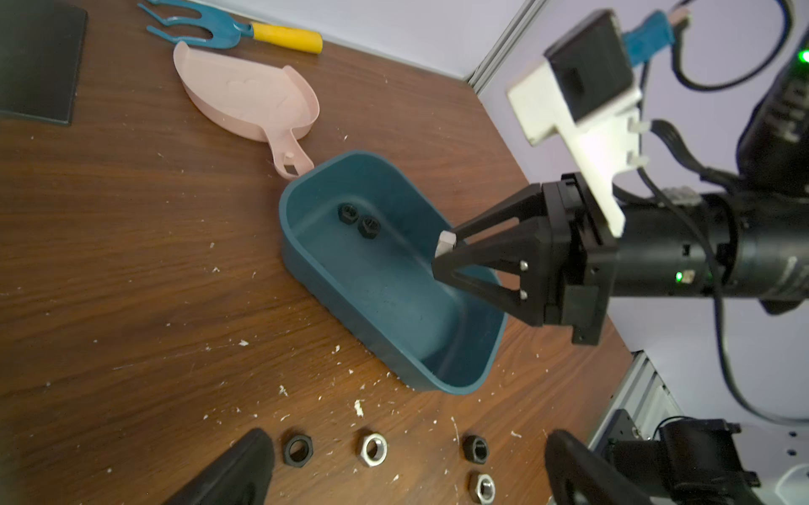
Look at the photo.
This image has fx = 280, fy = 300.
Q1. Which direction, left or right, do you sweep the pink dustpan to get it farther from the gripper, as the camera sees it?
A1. left

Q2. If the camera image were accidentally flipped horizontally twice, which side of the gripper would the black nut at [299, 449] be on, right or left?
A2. left

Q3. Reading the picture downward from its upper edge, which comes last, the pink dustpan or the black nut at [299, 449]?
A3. the black nut

